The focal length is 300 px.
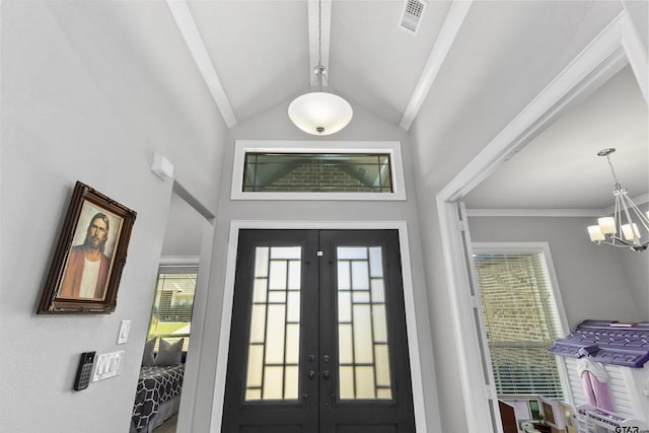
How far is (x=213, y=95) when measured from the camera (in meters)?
2.81

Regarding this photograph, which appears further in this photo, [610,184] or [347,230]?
[610,184]

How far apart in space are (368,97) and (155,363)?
215 inches

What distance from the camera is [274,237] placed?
2.92m

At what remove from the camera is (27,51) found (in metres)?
1.06

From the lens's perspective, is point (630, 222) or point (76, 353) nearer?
point (76, 353)

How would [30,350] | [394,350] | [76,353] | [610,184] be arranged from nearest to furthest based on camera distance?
[30,350] → [76,353] → [394,350] → [610,184]

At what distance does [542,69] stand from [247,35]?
213 cm

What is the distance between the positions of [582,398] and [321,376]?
10.7ft

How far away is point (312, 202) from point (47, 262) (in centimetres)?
214

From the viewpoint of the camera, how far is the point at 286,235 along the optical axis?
2.93m

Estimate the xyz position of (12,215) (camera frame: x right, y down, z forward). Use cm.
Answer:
(-104, 0, 100)

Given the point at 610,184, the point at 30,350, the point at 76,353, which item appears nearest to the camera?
the point at 30,350

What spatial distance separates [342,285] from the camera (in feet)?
9.22

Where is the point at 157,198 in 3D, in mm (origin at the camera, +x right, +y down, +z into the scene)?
(-1057, -116, 1904)

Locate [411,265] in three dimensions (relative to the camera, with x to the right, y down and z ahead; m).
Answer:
(0.82, 0.46, 2.85)

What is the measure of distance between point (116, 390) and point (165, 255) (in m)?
4.00

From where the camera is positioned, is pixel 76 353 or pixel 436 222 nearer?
pixel 76 353

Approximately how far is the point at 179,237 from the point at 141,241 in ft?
11.1

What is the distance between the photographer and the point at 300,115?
7.82 feet

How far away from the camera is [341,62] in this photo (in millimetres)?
3020

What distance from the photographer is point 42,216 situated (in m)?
1.11

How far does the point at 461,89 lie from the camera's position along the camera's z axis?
2107 mm
